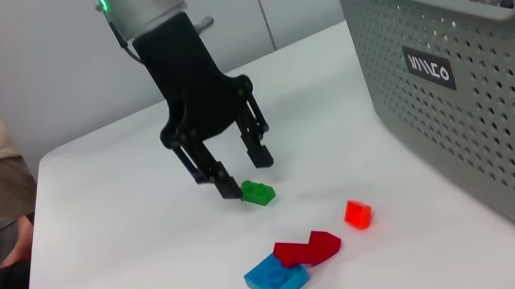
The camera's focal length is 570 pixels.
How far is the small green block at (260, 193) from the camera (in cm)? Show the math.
Physical size ~ 3.0 cm
Endpoints: (241, 189), (274, 197)
Size in the image = sqrt((274 - 241)**2 + (197 - 189)**2) = 34 px
Depth = focal length * physical size / size in the image = 570 * 3.0 / 34 = 50.3 cm
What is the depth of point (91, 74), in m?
0.799
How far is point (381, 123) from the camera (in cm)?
55.1
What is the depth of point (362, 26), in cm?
47.1
